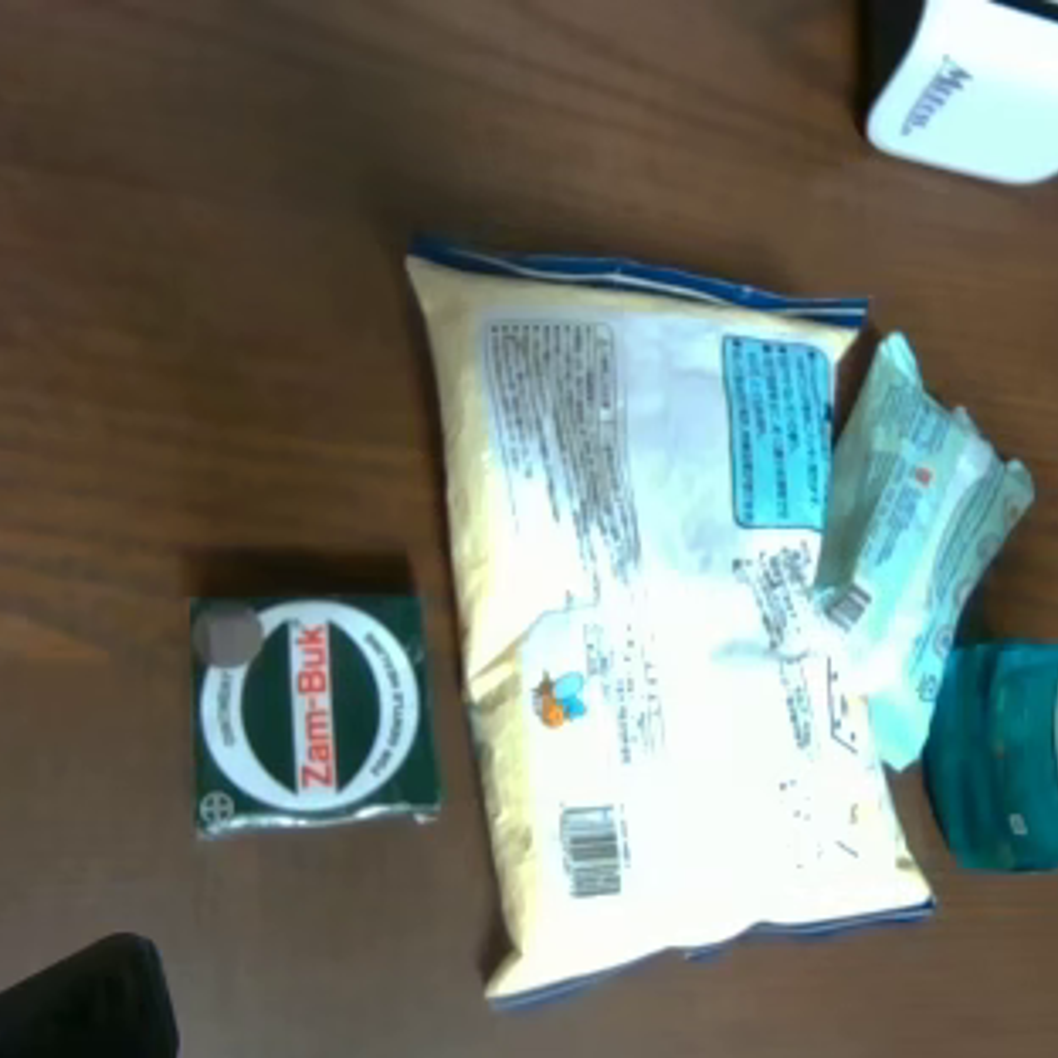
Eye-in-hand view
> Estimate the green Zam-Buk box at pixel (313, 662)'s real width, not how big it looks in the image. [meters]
0.058 m wide.
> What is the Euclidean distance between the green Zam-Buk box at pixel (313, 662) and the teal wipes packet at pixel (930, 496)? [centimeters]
approx 19.8 cm
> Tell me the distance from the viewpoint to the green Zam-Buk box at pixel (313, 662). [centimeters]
Roughly 29.3 cm from the viewpoint.
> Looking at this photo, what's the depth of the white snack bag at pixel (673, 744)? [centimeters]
It's about 30.7 cm away.
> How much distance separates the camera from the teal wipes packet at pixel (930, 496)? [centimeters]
Approximately 36.0 cm.
